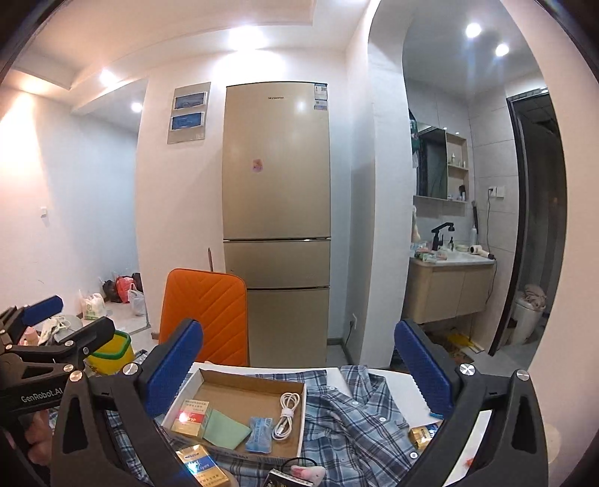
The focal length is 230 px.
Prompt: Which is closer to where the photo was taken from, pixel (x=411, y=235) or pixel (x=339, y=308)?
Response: pixel (x=411, y=235)

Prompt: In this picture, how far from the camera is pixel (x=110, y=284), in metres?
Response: 2.24 m

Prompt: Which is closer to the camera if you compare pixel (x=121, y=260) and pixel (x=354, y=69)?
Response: pixel (x=354, y=69)

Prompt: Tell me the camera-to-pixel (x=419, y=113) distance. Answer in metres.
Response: 1.45 m

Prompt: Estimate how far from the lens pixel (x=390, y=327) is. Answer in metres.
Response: 1.30 m

